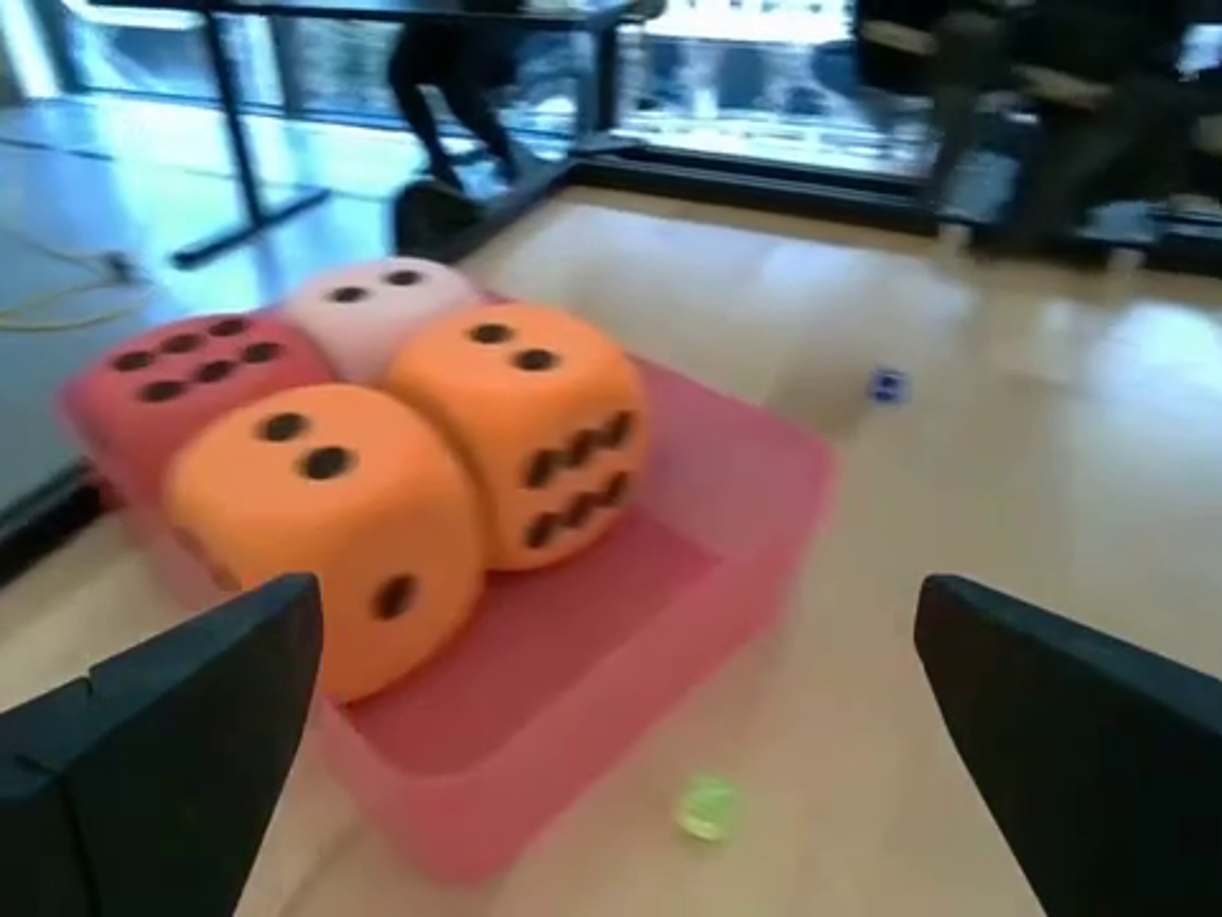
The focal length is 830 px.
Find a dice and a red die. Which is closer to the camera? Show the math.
Dice: pixel (372, 447), depth ≈ 25.9 cm
Red die: pixel (171, 378), depth ≈ 29.9 cm
Compare the depths: 25.9 < 29.9
Answer: dice
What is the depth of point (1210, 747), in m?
0.07
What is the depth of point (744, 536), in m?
0.33
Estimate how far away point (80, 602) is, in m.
0.34
